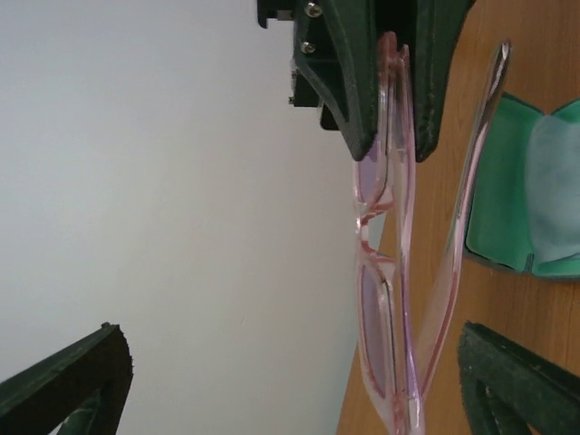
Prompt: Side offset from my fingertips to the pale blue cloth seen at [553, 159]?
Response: right 8.4 in

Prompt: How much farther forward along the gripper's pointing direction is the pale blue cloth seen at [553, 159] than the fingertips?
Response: around 8.4 in

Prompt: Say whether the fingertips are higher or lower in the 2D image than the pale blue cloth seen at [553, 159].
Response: lower

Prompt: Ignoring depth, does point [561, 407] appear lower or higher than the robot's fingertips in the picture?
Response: lower

